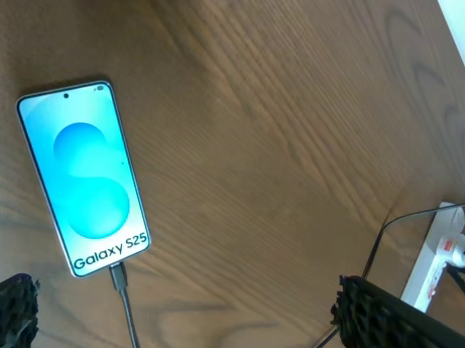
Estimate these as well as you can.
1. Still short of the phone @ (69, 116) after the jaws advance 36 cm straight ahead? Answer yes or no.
No
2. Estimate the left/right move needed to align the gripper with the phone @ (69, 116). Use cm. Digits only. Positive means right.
-8.5
